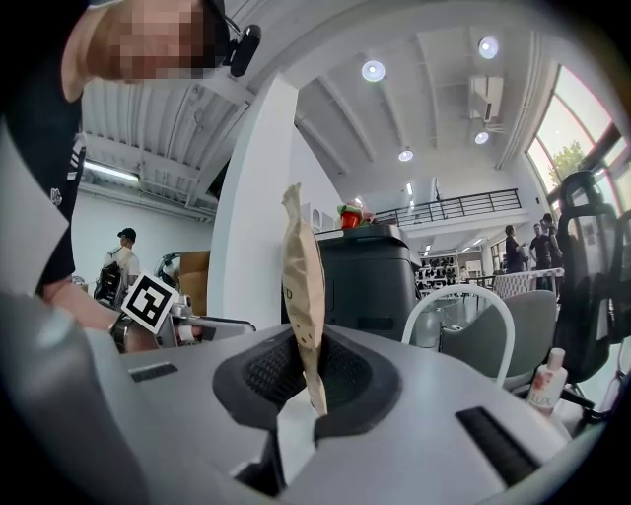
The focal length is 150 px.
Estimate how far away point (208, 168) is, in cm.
177.9
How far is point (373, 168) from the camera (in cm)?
526.1
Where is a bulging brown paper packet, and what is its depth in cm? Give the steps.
Position in the image: (303, 274)
Edges: (285, 301), (324, 298)
Size in pixels = √((324 - 285)² + (301 - 298)²) = 39 px
Real size ≈ 2.3 cm
Distance = focal length · real size / size in pixels = 150 · 2.3 / 39 = 8.8 cm
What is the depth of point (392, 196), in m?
5.526
